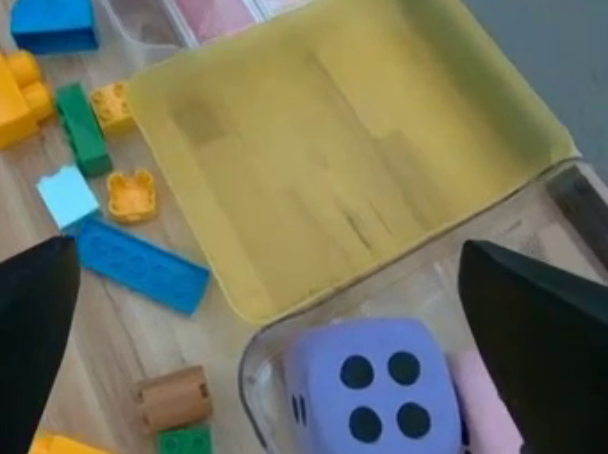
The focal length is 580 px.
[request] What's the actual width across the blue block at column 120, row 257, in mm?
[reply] 32 millimetres
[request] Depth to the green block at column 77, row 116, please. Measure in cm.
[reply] 41.9 centimetres
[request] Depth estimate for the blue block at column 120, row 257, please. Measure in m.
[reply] 0.399 metres
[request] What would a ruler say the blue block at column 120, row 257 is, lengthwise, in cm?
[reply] 9.6 centimetres
